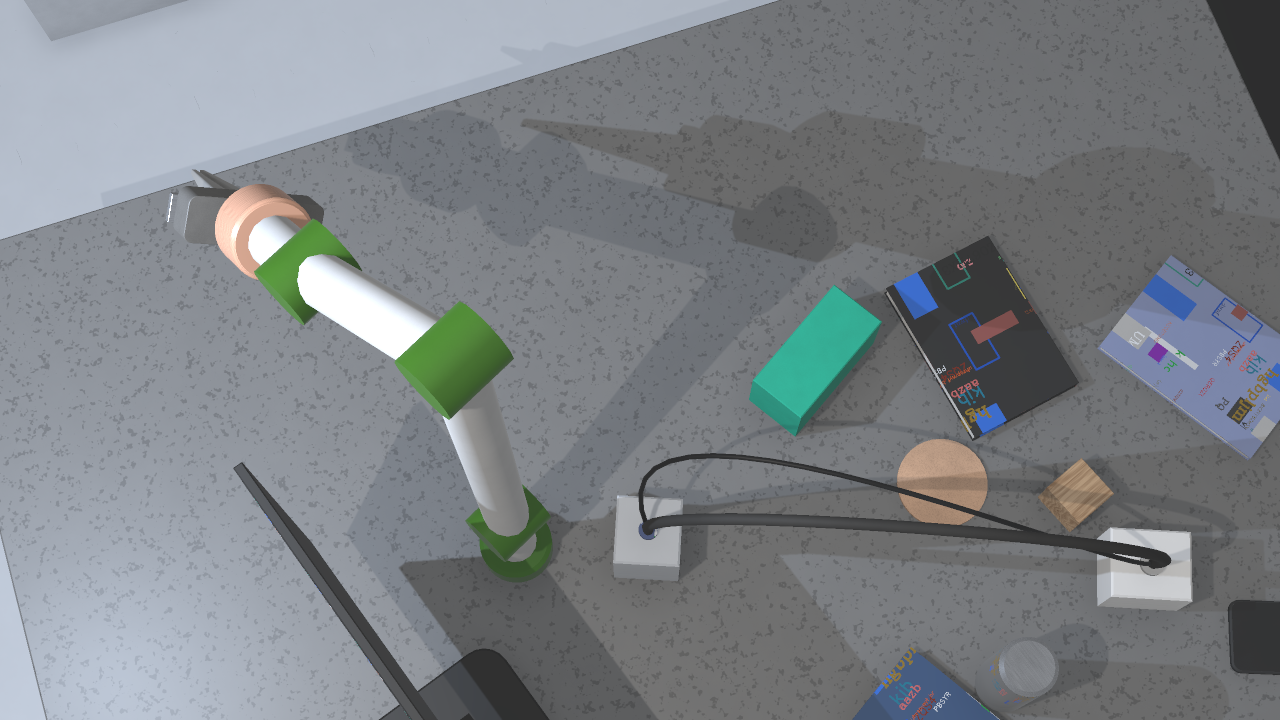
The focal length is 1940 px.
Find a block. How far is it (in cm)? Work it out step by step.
Location: (814, 360)
Opposite edges: (768, 415), (860, 305)
Apparent span = √((860 - 768)² + (415 - 305)²) = 143 px
Physical span ≈ 13.8 cm
Distance = focal length × physical span / apparent span = 1940 × 13.8 / 143 = 187.2 cm
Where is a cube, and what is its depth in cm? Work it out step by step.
Location: (1075, 495)
Opposite edges: (1053, 514), (1097, 475)
Apparent span = √((1097 - 1053)² + (514 - 475)²) = 59 px
Physical span ≈ 5.6 cm
Distance = focal length × physical span / apparent span = 1940 × 5.6 / 59 = 184.1 cm
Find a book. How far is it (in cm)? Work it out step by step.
Location: (980, 338)
Opposite edges: (936, 262), (1025, 412)
Apparent span = √((1025 - 936)² + (412 - 262)²) = 174 px
Physical span ≈ 17.3 cm
Distance = focal length × physical span / apparent span = 1940 × 17.3 / 174 = 192.9 cm
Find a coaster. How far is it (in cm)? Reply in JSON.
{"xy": [943, 480], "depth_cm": 187.8}
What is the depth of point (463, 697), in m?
1.814
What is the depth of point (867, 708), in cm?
180.4
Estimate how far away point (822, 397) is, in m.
1.860
